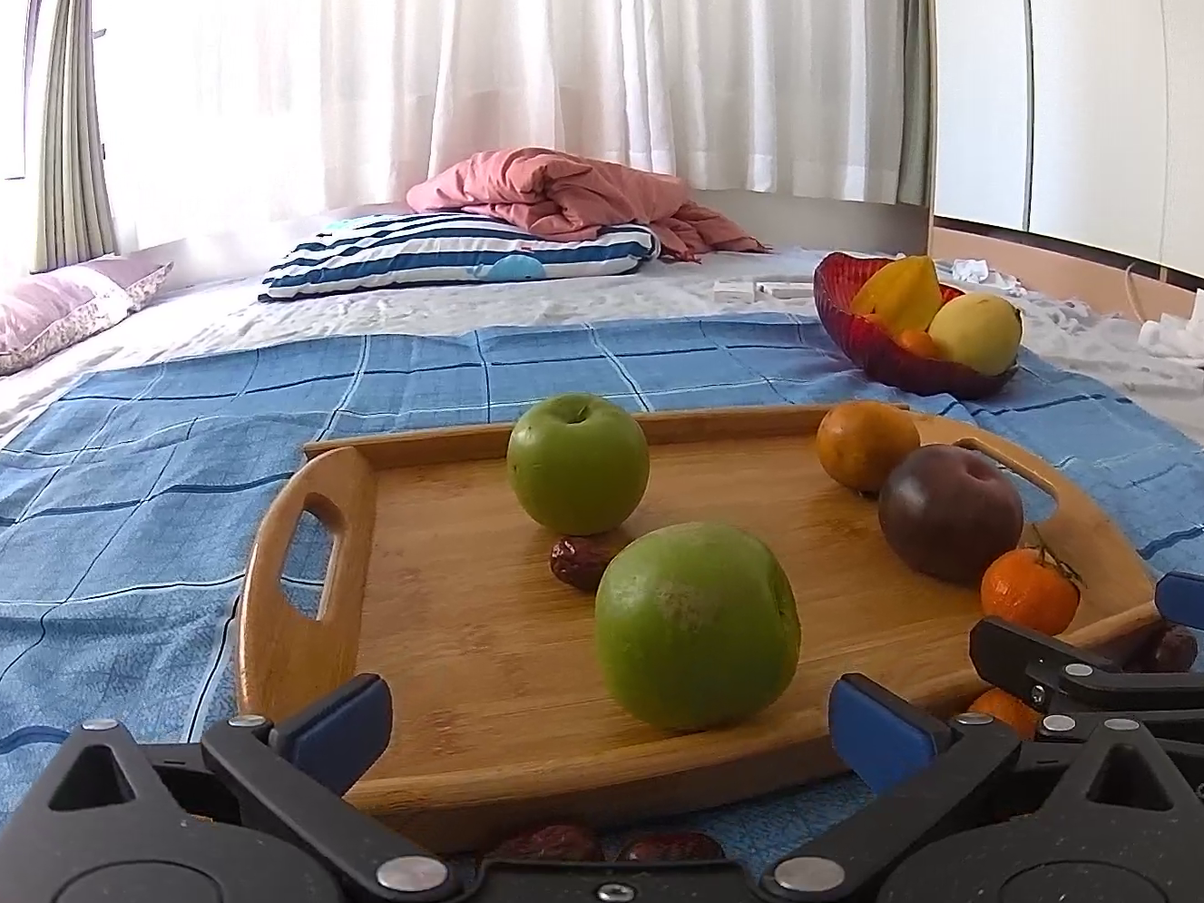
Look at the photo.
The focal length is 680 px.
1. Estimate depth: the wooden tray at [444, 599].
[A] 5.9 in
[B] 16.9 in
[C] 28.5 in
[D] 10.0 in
D
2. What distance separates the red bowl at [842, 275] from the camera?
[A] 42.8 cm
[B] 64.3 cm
B
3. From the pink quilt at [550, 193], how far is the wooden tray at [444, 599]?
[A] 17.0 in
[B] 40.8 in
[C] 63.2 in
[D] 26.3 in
B
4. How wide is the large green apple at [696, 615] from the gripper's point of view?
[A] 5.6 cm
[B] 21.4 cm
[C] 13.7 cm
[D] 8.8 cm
A
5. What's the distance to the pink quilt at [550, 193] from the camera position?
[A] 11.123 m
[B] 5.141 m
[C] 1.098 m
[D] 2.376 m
C
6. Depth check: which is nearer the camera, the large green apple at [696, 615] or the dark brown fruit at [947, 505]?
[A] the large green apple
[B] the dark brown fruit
A
